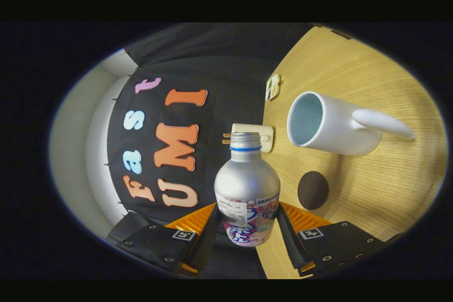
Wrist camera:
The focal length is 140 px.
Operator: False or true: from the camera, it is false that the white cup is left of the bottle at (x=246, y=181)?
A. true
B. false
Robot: A.
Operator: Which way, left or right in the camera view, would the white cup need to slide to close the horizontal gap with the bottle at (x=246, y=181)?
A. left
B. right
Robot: A.
